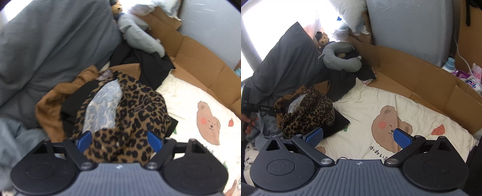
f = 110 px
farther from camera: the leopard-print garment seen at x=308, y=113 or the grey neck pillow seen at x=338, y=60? The grey neck pillow.
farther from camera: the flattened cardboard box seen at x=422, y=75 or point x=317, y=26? Point x=317, y=26.
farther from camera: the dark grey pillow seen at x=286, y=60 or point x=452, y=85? The dark grey pillow seen at x=286, y=60.
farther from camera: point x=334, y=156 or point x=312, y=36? Point x=312, y=36.
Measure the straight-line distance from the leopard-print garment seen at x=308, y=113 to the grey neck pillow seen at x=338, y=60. Roughly 14.5 in.
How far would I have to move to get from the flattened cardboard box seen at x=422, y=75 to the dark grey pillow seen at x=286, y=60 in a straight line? Roughly 31.5 in.
